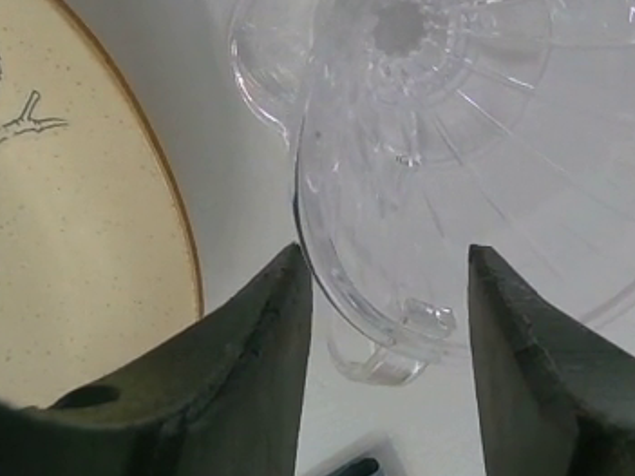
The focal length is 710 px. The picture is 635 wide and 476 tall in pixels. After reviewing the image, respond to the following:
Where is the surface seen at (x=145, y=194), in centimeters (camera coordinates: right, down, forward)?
(-4.0, -1.1, 17.2)

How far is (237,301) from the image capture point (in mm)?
114

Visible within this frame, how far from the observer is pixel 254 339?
9.8 centimetres

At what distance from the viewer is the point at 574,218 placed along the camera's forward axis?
9.74 inches

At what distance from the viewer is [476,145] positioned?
0.719 ft

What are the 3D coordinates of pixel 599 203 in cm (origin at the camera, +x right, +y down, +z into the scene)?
(10.3, -1.2, 24.8)

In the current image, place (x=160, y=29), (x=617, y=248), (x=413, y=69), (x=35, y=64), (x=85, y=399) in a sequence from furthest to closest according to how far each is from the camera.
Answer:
(x=617, y=248) > (x=413, y=69) > (x=160, y=29) > (x=35, y=64) > (x=85, y=399)

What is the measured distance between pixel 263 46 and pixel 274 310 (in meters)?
0.099

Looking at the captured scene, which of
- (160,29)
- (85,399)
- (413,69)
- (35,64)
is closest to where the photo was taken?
(85,399)

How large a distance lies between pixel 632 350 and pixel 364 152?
0.577ft

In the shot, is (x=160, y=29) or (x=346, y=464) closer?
(x=160, y=29)

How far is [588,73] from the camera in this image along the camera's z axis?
21.7 centimetres

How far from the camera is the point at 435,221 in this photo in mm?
229

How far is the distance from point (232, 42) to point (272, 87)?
0.055ft

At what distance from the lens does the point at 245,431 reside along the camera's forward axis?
86 millimetres

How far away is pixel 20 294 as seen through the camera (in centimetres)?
19.0

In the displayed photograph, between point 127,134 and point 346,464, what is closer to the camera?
point 127,134

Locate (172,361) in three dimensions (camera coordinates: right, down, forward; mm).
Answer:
(-18, 15, 91)

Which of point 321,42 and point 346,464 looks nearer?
point 321,42

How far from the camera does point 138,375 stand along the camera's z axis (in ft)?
0.284

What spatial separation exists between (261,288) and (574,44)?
0.145 meters

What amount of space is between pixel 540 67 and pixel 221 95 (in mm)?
98

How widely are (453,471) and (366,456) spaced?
4.8cm
